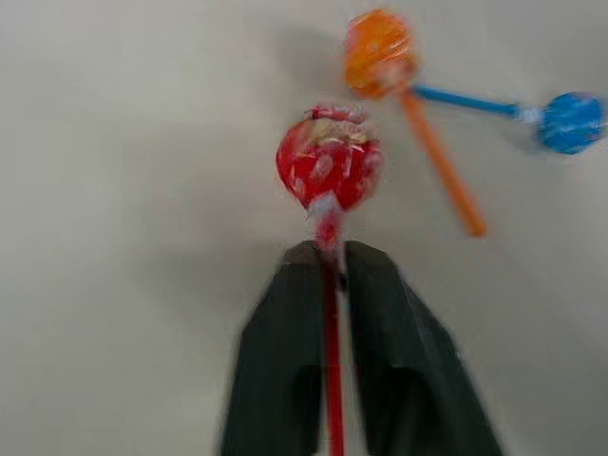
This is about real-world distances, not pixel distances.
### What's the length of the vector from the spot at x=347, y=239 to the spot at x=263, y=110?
About 0.049 m

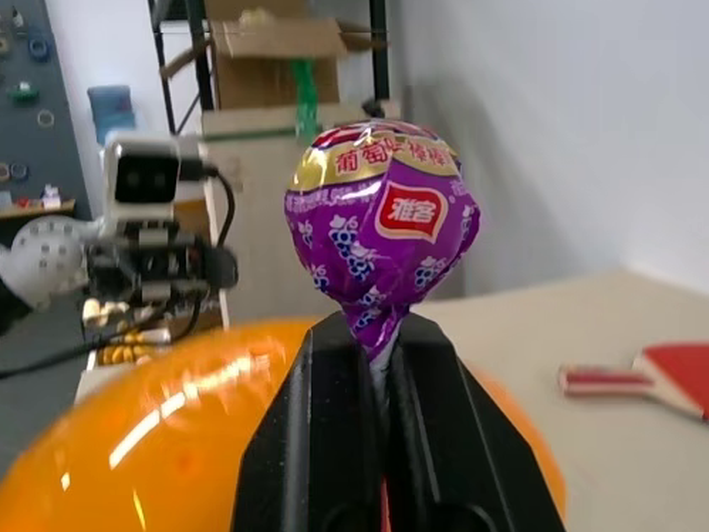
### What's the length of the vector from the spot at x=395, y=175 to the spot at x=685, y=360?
About 0.571 m

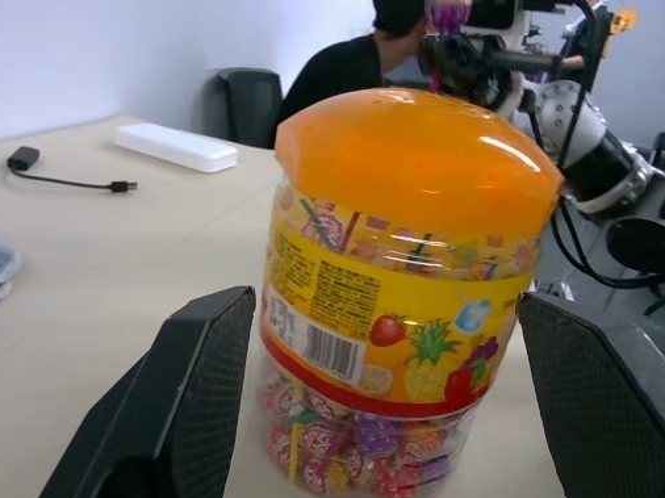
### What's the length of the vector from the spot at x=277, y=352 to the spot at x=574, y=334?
About 0.186 m

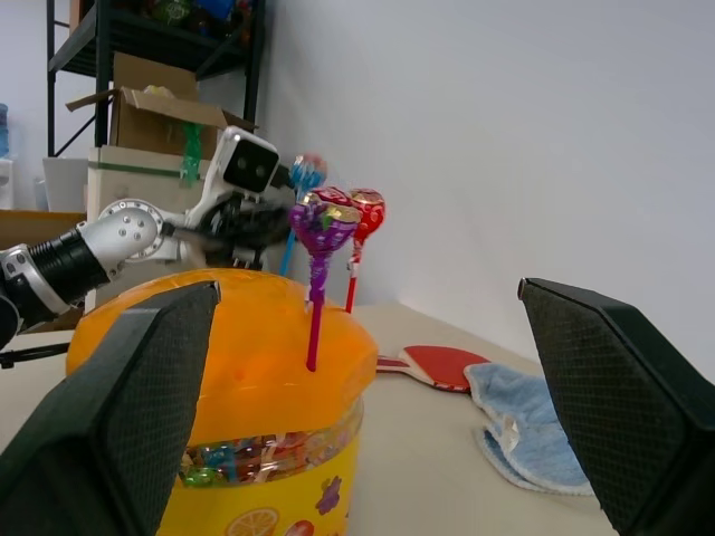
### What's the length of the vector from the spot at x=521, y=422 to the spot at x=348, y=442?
About 0.355 m

